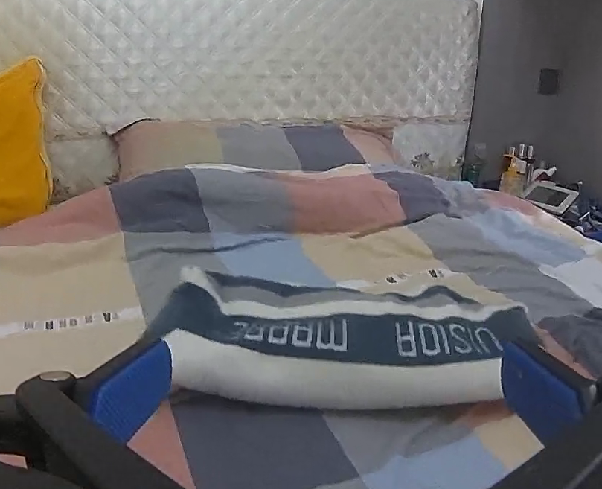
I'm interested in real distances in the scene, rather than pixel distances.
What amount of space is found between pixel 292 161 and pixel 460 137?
62.2 cm

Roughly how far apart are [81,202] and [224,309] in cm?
52.0

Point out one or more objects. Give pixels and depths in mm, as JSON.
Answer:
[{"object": "quilted cream headboard", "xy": [152, 53], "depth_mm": 1233}]

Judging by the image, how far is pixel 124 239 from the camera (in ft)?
3.21

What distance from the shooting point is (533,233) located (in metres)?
1.12

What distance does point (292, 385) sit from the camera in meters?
0.60

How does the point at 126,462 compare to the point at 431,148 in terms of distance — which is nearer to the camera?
the point at 126,462

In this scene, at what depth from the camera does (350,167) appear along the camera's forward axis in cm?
123.5

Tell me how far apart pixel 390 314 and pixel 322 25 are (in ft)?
3.05

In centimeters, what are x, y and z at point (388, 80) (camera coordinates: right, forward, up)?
(23.5, 145.3, 44.3)

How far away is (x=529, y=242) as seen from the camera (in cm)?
110.5

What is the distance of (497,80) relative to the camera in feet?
5.27

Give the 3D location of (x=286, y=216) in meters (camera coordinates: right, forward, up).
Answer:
(-0.028, 1.083, 0.053)

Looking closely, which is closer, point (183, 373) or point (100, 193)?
point (183, 373)

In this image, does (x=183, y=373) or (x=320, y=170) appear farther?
(x=320, y=170)

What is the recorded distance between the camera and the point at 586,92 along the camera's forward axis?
1.61m

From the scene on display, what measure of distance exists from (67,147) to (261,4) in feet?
1.92

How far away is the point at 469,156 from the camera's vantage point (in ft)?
5.45
